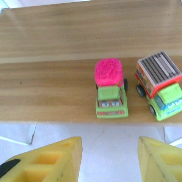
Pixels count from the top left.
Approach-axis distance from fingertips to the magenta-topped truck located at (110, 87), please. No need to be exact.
Around 5 cm
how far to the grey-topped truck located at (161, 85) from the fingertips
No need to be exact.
Around 6 cm
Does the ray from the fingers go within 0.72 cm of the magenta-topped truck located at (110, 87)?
Nope
